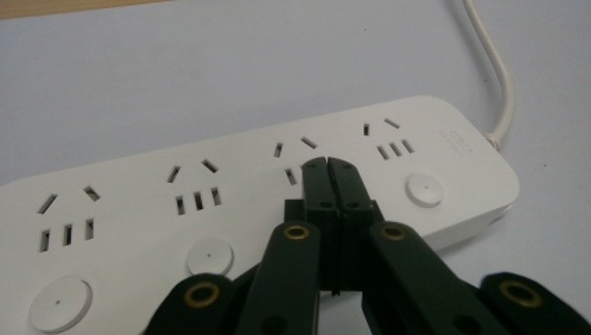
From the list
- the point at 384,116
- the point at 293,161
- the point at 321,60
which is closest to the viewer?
the point at 293,161

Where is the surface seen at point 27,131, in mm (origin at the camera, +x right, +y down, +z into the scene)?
(-143, -19, 160)

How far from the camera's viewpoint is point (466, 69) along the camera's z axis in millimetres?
225

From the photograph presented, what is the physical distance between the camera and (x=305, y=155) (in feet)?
0.413

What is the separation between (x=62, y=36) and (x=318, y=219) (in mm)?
236

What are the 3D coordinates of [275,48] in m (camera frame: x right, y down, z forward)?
(-0.015, -0.087, 0.220)

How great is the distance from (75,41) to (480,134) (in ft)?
0.842

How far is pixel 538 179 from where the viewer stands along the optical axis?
16.8 cm

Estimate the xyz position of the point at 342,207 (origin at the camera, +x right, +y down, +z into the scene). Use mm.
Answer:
(12, 10, 80)

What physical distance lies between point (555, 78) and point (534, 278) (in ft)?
0.571

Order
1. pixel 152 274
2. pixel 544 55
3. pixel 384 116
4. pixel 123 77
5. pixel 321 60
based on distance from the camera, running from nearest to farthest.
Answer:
1. pixel 152 274
2. pixel 384 116
3. pixel 123 77
4. pixel 321 60
5. pixel 544 55

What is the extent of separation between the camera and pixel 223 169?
119 mm

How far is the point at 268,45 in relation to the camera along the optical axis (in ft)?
0.728

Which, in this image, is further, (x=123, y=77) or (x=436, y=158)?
(x=123, y=77)

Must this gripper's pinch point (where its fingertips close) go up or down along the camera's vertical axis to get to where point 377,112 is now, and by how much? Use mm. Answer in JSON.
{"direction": "up", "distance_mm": 34}

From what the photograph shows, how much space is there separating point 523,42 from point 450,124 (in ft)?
0.608

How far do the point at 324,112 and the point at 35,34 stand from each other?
0.205 meters

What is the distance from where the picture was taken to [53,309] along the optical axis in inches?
3.31

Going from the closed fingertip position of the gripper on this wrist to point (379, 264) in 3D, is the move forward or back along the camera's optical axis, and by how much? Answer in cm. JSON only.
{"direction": "back", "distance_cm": 4.7}

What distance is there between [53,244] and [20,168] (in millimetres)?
81

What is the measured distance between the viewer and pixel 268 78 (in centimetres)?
20.0

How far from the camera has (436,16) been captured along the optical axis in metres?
0.269

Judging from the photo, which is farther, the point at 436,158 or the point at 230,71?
the point at 230,71

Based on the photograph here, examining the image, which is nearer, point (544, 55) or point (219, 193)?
point (219, 193)

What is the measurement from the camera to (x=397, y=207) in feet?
0.377

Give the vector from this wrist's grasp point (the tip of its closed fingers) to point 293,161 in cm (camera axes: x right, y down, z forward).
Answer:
(-1.1, -1.0, 1.0)

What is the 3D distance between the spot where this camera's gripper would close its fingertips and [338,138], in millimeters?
29
